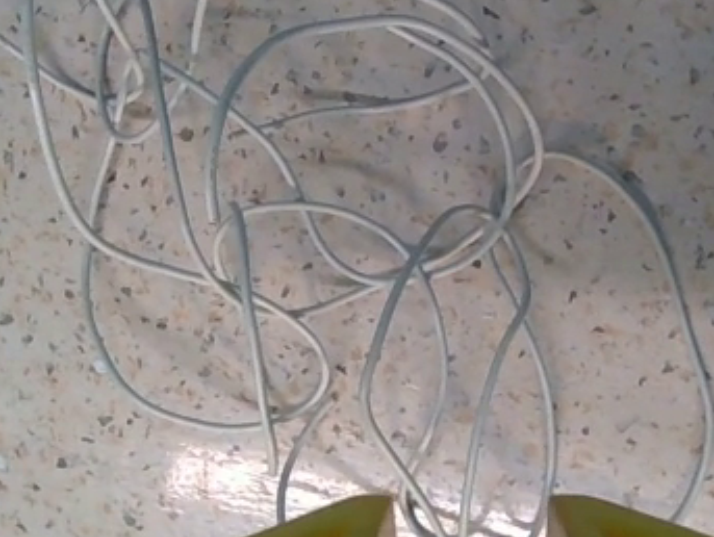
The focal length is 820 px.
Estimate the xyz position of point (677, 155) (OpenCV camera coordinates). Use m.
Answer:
(0.066, -0.023, 0.162)

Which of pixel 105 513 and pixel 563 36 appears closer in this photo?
pixel 563 36

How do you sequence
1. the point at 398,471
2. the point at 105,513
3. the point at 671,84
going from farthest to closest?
the point at 105,513
the point at 398,471
the point at 671,84

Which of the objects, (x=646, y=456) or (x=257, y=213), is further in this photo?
(x=257, y=213)

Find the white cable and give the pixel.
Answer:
(311,227)

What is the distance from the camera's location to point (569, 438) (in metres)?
0.175

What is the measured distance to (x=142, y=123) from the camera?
204mm

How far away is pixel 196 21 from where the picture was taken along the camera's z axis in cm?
19.6

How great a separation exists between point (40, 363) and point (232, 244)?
63mm

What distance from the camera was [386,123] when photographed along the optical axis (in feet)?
0.600

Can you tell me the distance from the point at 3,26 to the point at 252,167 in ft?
0.256

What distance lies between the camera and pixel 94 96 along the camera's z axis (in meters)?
0.208

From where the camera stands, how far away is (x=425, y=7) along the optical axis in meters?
0.177

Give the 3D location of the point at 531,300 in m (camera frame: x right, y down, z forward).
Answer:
(0.038, 0.007, 0.175)

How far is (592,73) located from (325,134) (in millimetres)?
61

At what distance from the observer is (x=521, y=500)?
0.590 feet

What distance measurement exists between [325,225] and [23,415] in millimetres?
97

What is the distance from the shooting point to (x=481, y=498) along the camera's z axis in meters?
0.183
